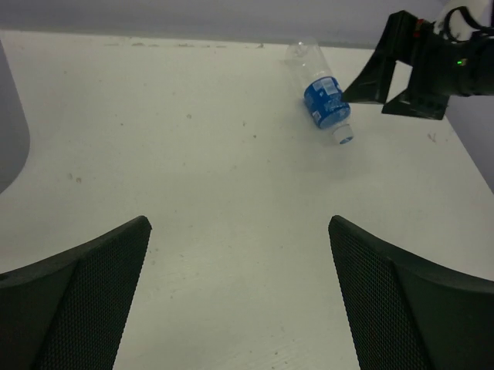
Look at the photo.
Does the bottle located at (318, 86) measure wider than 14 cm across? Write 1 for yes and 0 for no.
0
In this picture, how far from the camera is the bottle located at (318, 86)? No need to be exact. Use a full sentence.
The bottle located at (318, 86) is at a depth of 52 cm.
